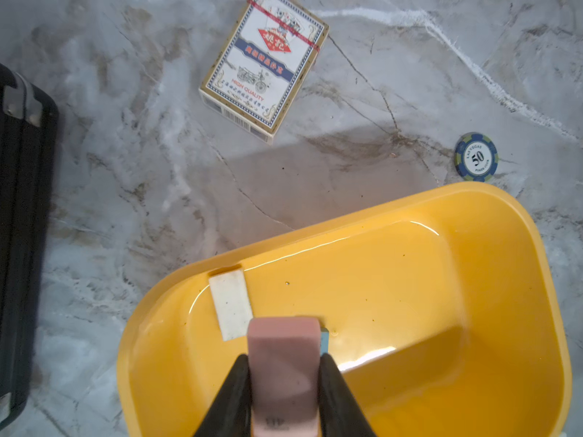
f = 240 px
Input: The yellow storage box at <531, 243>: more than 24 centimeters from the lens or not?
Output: no
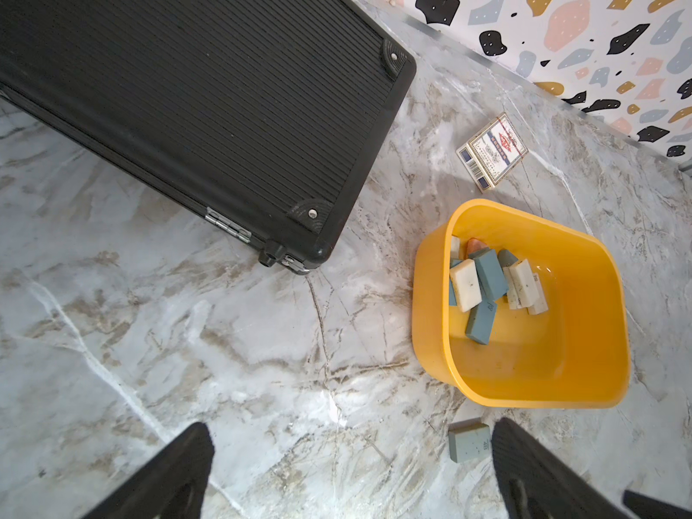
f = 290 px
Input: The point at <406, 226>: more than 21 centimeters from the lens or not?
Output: yes
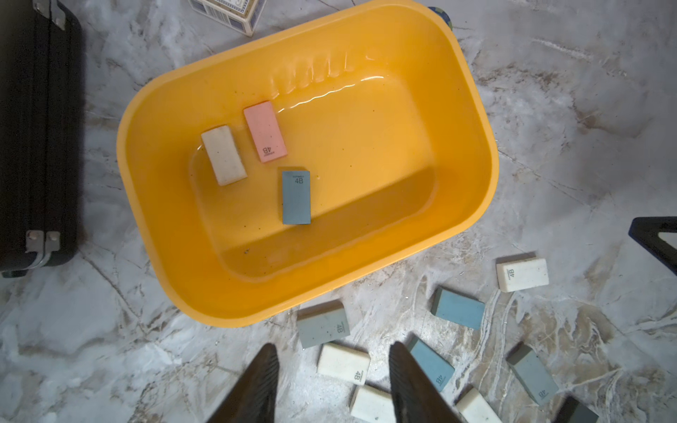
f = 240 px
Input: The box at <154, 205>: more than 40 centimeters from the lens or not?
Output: no
